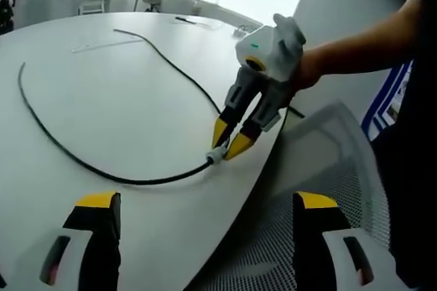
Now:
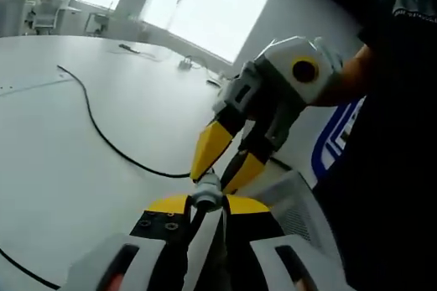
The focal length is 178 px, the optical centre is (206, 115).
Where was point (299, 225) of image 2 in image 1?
[340, 134]
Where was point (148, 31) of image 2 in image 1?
[199, 6]
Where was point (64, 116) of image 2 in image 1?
[142, 62]
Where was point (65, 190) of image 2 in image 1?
[150, 105]
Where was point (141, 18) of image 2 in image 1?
out of view
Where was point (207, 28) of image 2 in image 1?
[256, 1]
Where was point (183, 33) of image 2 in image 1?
[233, 6]
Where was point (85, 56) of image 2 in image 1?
[147, 25]
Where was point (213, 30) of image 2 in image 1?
[262, 2]
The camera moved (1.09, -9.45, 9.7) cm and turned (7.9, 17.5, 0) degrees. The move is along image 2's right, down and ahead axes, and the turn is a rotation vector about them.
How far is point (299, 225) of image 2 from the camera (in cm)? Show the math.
Match in image 1: (340, 134)
Lens distortion: too large to triangulate
Estimated depth: about 20.6 cm
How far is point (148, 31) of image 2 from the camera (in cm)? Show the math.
Match in image 1: (199, 6)
Lens distortion: too large to triangulate
Estimated depth: about 256.5 cm
